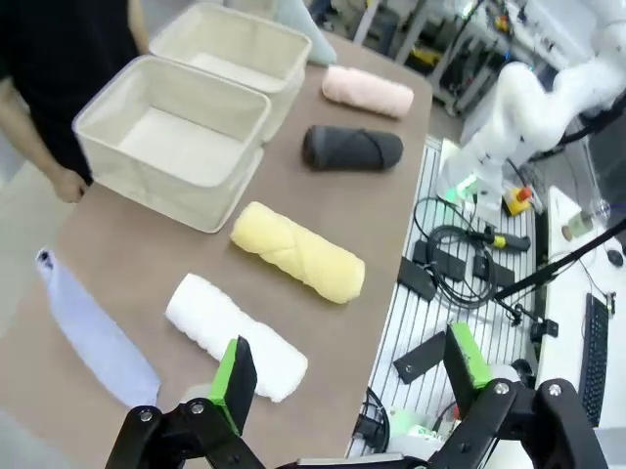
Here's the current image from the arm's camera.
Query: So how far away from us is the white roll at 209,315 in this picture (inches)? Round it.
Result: Depth: 18 inches.
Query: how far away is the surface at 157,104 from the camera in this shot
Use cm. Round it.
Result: It's 65 centimeters away.
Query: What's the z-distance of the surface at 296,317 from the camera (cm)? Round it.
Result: The surface at 296,317 sits about 57 centimeters away.
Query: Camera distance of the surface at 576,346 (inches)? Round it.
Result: 31 inches or so.
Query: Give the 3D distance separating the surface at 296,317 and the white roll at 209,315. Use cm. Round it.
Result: Around 16 centimeters.
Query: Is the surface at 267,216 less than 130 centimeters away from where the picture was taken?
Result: Yes.
